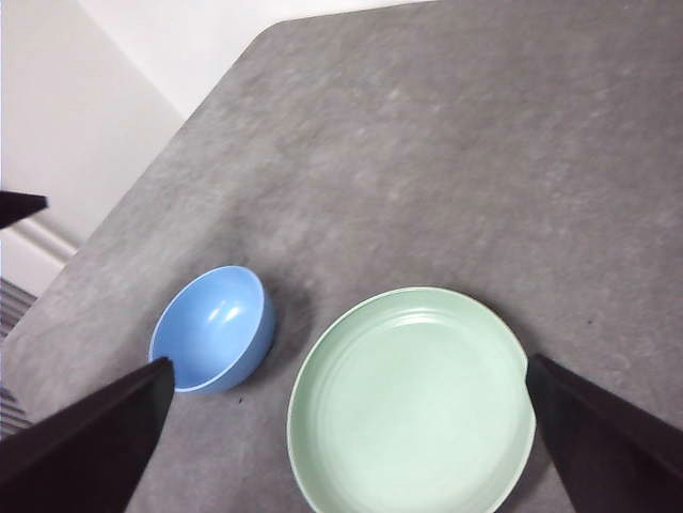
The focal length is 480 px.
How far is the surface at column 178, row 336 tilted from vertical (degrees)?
32
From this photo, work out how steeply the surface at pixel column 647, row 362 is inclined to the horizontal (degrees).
0
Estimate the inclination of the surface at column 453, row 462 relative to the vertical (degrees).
86
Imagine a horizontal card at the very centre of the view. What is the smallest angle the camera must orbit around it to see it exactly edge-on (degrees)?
45
